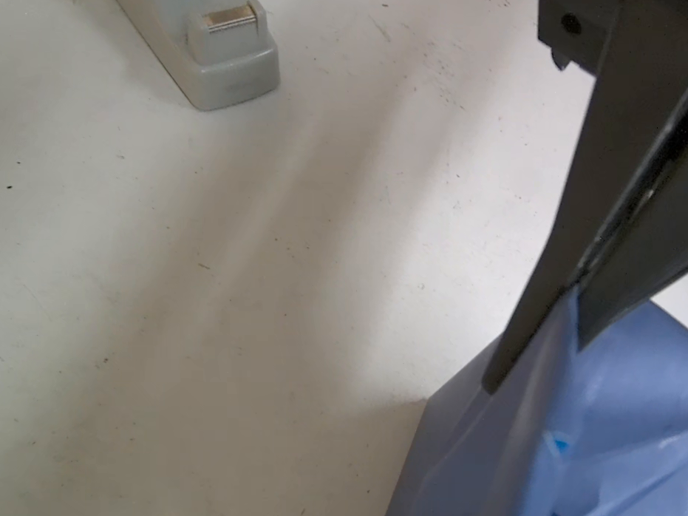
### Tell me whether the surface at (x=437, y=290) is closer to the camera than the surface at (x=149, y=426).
No

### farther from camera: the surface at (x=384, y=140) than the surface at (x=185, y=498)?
Yes

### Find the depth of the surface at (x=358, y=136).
~30.5 centimeters

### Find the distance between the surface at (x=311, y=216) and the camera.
~27.8 centimeters

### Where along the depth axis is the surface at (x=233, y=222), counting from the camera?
~26.9 centimeters

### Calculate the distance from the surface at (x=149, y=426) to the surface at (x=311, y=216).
~12.2 centimeters

